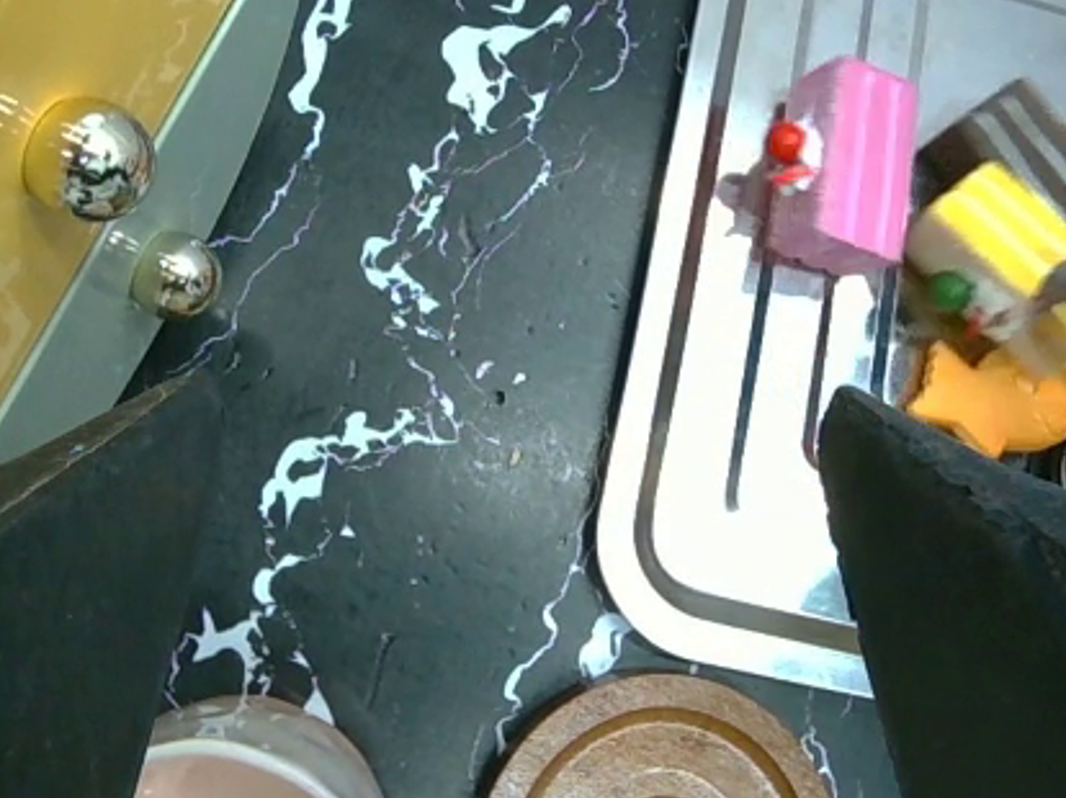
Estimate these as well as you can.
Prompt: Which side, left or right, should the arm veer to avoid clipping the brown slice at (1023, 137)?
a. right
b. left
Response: b.

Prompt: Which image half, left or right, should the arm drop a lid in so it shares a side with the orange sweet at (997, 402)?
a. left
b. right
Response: b.

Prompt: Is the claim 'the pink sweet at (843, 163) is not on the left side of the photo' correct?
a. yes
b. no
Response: a.

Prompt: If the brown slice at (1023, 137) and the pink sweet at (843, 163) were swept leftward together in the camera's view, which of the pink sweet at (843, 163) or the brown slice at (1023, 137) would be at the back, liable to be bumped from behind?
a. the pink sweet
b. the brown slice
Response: b.

